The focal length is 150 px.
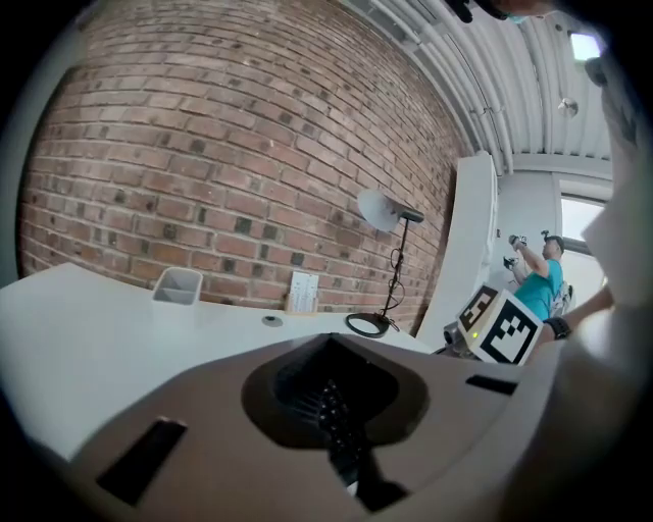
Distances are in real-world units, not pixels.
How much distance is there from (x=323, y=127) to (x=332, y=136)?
40mm

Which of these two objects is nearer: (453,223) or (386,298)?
(386,298)

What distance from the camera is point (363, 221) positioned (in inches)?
23.28

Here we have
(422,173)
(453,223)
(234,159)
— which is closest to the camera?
(234,159)

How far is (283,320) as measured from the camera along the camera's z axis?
41.6cm

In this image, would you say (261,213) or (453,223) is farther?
(453,223)

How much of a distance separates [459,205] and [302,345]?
4.240 feet

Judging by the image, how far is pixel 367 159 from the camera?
0.542 m

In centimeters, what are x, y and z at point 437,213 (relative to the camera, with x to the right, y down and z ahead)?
(73.9, -30.6, 89.1)

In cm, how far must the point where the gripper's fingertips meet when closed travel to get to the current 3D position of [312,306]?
41.6

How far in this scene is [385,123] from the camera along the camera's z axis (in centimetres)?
54.7

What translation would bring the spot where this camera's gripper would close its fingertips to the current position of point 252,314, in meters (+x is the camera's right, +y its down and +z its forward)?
(-0.219, 0.104, 0.283)

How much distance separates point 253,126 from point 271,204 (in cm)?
24.1

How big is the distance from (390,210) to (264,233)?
394 millimetres

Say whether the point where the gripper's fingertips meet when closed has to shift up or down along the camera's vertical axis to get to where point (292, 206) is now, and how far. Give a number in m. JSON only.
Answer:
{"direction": "up", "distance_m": 0.212}

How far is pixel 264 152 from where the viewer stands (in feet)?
1.214

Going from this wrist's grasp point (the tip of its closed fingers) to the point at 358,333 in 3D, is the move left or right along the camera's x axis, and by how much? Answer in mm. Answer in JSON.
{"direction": "right", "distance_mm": 89}

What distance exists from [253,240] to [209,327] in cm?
25.3

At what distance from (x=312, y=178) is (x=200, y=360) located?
20.92 inches

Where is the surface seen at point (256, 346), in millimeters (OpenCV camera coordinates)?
(-147, 182, 277)

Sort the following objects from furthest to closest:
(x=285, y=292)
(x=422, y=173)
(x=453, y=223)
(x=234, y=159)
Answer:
(x=453, y=223) > (x=422, y=173) > (x=285, y=292) > (x=234, y=159)

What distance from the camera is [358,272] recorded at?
63.0cm

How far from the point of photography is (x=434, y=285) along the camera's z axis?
1071 millimetres

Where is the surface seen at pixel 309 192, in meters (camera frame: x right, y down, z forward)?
(-0.058, -0.211, 0.462)

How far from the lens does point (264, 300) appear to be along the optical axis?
0.461 metres

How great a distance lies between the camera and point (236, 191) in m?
0.361

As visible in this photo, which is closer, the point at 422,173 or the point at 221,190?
the point at 221,190
